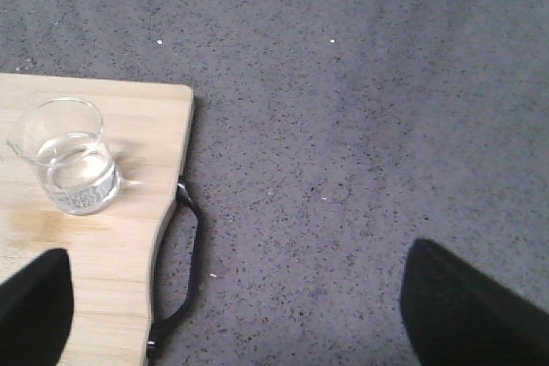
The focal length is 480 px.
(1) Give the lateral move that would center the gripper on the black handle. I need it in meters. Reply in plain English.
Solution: It's 0.043 m to the left.
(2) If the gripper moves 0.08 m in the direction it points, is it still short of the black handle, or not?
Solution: yes
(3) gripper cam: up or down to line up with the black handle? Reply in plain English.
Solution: In the picture, down.
